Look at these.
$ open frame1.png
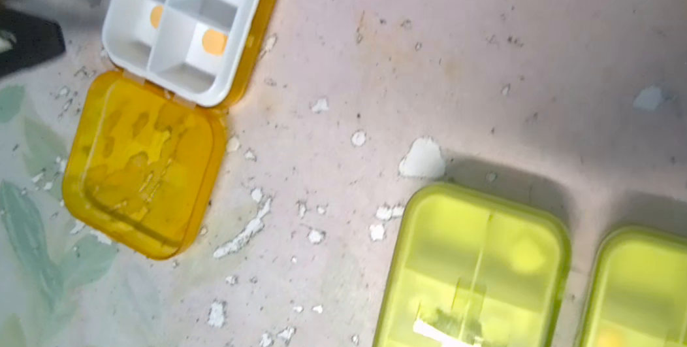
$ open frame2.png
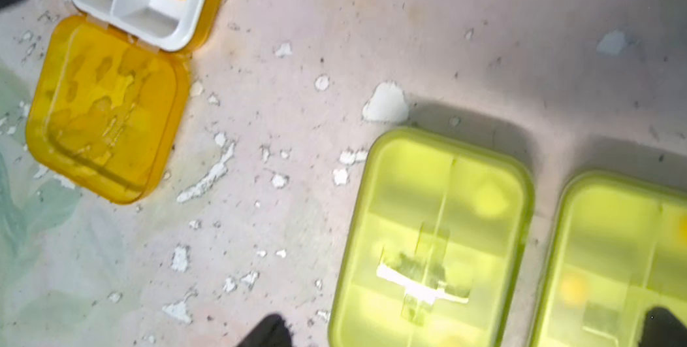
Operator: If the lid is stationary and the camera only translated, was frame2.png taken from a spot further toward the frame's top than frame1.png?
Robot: No.
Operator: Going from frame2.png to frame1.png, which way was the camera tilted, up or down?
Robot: Up.
